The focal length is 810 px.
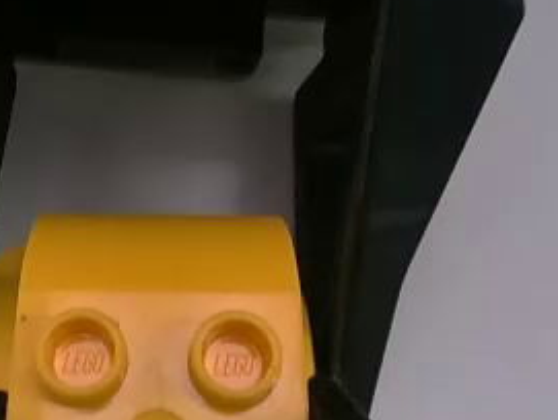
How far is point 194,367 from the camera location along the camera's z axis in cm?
8.7

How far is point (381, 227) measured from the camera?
0.12 meters

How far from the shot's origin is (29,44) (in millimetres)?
154

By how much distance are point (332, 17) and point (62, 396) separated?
0.08m

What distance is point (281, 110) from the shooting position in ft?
0.58

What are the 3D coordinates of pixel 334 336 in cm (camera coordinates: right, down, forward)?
(0.8, 1.8, 12.3)

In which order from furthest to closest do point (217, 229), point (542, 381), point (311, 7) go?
point (542, 381), point (311, 7), point (217, 229)

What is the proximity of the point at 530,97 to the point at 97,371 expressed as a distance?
0.437 ft

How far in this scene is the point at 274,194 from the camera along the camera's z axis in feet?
0.56

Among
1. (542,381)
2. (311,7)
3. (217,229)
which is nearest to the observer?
(217,229)

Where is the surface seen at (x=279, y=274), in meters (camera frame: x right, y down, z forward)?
(0.000, 0.007, 0.096)

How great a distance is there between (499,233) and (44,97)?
3.93 inches

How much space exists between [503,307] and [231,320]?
0.09 metres

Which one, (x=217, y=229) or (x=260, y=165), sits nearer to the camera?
(x=217, y=229)

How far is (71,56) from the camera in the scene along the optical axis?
16.2 cm

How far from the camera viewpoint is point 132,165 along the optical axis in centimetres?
16.7

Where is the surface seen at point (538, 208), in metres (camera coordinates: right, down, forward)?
(0.053, -0.001, 0.176)

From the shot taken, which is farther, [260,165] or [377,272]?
[260,165]

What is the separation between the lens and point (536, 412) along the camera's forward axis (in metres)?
0.16

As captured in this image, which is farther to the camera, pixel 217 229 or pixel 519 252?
pixel 519 252

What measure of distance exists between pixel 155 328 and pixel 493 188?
4.16 inches

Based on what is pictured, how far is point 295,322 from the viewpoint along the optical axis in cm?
9.3

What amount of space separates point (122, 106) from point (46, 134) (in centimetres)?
1.8
